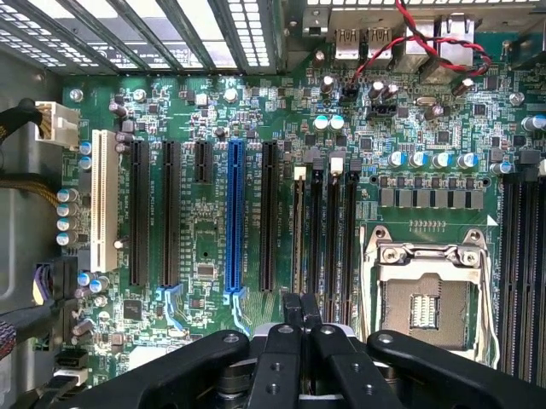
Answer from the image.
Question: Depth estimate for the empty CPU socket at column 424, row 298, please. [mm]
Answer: Looking through the camera, the empty CPU socket at column 424, row 298 is about 201 mm away.

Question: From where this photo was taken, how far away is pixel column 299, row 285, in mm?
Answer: Relative to the camera, pixel column 299, row 285 sits at a depth of 205 mm.

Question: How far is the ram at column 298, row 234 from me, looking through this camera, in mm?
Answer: The z-distance from the camera to the ram at column 298, row 234 is 204 mm.

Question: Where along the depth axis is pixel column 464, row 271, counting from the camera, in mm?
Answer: The estimated depth of pixel column 464, row 271 from the camera is 193 mm.

